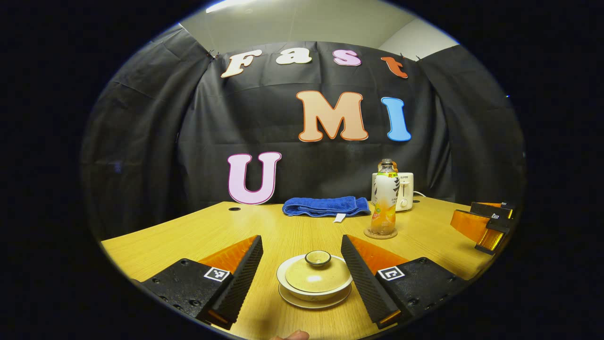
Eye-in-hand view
How far off is the spot at (195, 162) from the wooden table seen at (198, 236)?
Answer: around 56.6 centimetres
How far off is the coaster seen at (380, 233) from the spot at (338, 111)?
Answer: around 65.3 centimetres
How far off is the spot at (247, 143) from the spot at (305, 196)?
Answer: around 42.2 centimetres
How far off is the spot at (331, 90) from the spot at (238, 85)?
Answer: around 55.4 centimetres
How far away from the viewer does the spot at (305, 196) sit?
Answer: around 73.3 centimetres
In this picture, how far from the camera is the spot at (195, 162)?
Answer: around 67.1 centimetres
Distance of the coaster seen at (380, 233) from the lens?
Answer: around 29.6 centimetres
